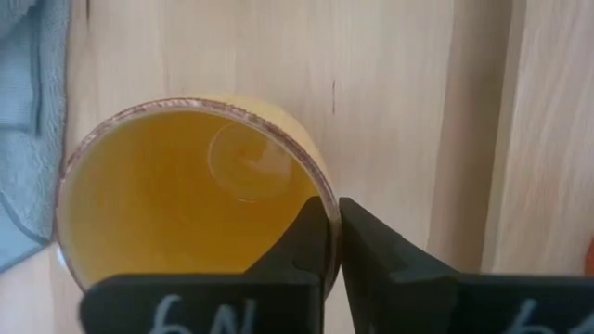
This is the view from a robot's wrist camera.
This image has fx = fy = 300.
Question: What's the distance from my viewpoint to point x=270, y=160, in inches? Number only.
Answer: 6.5

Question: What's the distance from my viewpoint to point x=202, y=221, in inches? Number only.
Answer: 5.9

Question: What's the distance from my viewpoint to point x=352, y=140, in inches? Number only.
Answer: 8.4

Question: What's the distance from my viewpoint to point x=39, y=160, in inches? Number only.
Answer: 8.1

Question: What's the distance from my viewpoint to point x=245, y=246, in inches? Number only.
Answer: 5.7

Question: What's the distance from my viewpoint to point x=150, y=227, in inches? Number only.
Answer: 5.1

